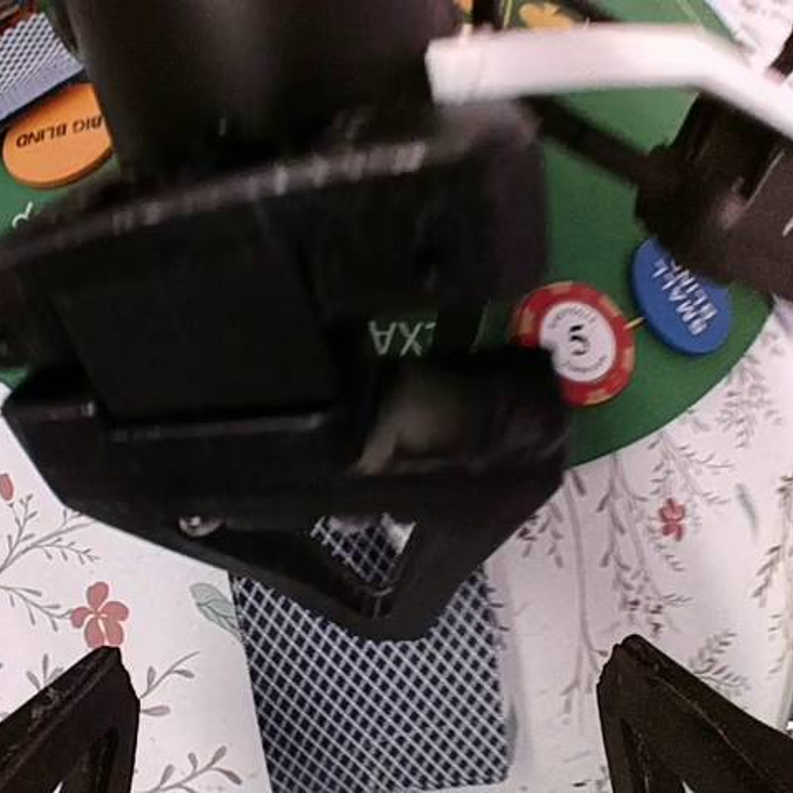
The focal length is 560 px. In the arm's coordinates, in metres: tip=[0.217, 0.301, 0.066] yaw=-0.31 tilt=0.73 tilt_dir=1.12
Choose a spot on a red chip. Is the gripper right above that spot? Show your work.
Red chip: pixel (569, 318)
Going straight down, the gripper lands at: (341, 637)
Offset right in the picture ≈ 0.069 m
Offset up in the picture ≈ 0.092 m
Picture right, in the arm's axes = (cos(yaw), sin(yaw)) = (cos(-0.31), sin(-0.31)) = (0.952, -0.305)
Picture up, in the arm's axes = (-sin(yaw), cos(yaw)) = (0.305, 0.952)
Move = offset right × picture right + offset up × picture up = 0.069 × (0.952, -0.305) + 0.092 × (0.305, 0.952) = (0.094, 0.067) m
New position = tip + move = (0.217, 0.301) + (0.094, 0.067) = (0.311, 0.368) m
Distance to move = √(0.094² + 0.067²) = 0.115 m
Lined up (within 0.02 m)? 0.115 ≥ 0.02, so no
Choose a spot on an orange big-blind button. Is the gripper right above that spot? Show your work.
Orange big-blind button: pixel (58, 141)
Going straight down, the gripper lands at: (341, 637)
Offset right in the picture ≈ -0.103 m
Offset up in the picture ≈ 0.162 m
Picture right, in the arm's axes = (cos(yaw), sin(yaw)) = (cos(-0.31), sin(-0.31)) = (0.952, -0.305)
Picture up, in the arm's axes = (-sin(yaw), cos(yaw)) = (0.305, 0.952)
Move = offset right × picture right + offset up × picture up = -0.103 × (0.952, -0.305) + 0.162 × (0.305, 0.952) = (-0.049, 0.186) m
New position = tip + move = (0.217, 0.301) + (-0.049, 0.186) = (0.168, 0.487) m
Distance to move = √((-0.049)² + 0.186²) = 0.192 m
Lined up (within 0.02 m)? 0.192 ≥ 0.02, so no
